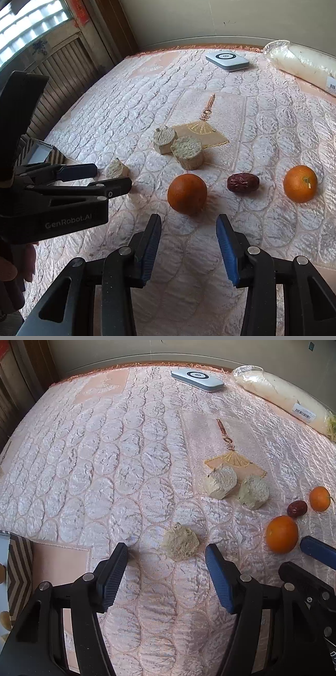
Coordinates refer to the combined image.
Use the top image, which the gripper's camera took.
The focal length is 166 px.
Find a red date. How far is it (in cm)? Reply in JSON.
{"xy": [242, 183], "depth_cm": 13.5}
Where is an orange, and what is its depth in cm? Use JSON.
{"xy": [187, 194], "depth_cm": 12.6}
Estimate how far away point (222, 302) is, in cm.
10.2
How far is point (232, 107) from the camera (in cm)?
20.7
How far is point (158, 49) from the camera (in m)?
0.444
